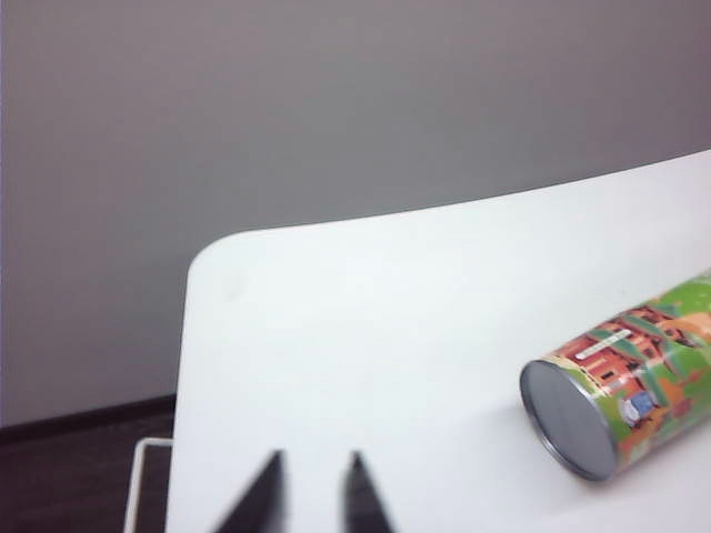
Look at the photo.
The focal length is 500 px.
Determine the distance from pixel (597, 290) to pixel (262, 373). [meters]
0.251 meters.

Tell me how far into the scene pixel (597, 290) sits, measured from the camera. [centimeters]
37.6 centimeters.

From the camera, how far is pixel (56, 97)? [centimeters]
69.6 centimeters.

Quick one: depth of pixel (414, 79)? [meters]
0.761 meters.

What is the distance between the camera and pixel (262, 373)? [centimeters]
34.8 centimeters.

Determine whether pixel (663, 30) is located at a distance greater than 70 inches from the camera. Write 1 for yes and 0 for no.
0

